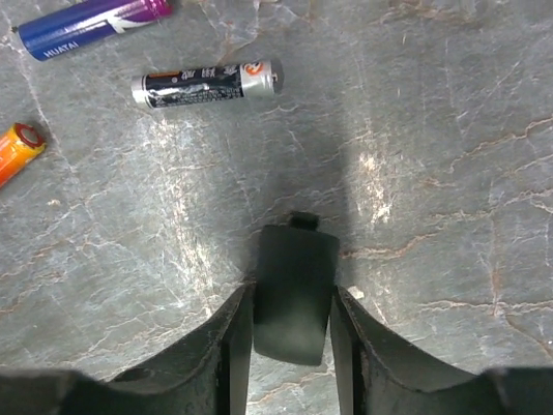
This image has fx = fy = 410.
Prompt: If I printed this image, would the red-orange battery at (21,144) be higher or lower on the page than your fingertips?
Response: Higher.

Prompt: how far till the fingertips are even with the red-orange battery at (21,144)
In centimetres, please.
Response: 2.4 cm.

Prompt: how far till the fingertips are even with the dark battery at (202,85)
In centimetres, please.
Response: 3.2 cm.

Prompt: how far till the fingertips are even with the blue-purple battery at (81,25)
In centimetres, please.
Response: 4.1 cm.

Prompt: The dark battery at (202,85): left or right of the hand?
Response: Left.

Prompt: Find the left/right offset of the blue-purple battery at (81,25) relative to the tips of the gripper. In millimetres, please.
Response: 58 mm left.

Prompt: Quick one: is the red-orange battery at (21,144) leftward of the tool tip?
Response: Yes.

